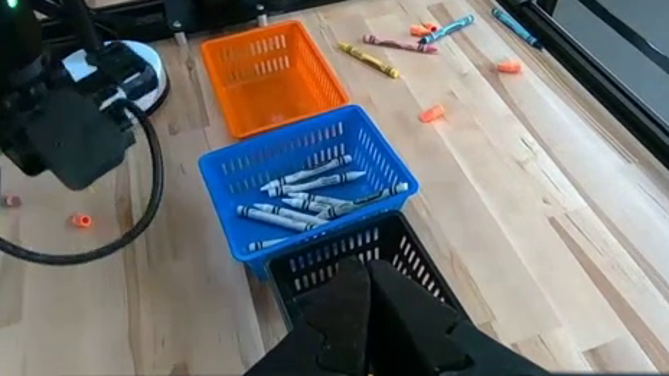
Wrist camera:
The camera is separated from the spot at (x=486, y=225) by 41.5 centimetres.
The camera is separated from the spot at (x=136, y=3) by 62.2 centimetres.
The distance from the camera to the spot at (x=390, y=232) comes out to 36.7 centimetres.
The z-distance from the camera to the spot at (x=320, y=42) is 58.8 centimetres.
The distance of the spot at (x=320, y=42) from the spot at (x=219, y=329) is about 37.8 centimetres.
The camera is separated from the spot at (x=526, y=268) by 38.8 centimetres.
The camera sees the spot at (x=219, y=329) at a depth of 36.1 centimetres.
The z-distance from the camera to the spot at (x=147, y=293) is 38.0 centimetres.
